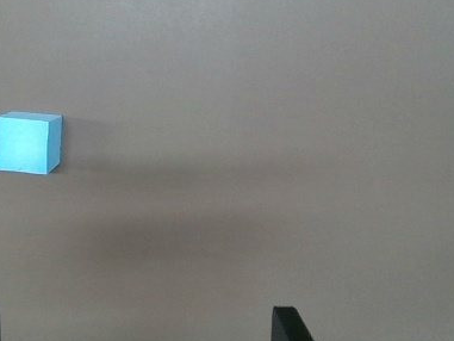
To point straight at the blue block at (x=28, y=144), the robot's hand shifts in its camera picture up.
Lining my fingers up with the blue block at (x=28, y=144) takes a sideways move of 5.6 in left.
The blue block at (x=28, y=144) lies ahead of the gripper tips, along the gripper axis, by 13.5 in.
